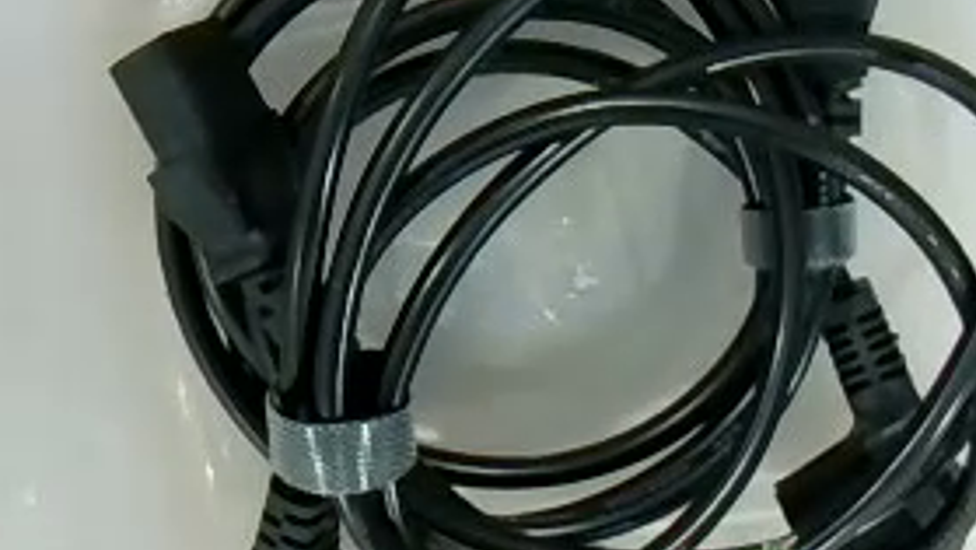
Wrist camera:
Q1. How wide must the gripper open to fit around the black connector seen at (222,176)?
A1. I'd say 2.4 centimetres.

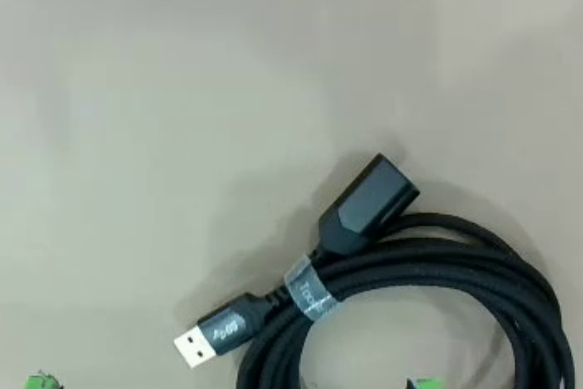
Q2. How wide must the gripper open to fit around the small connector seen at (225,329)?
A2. I'd say 1.3 centimetres.

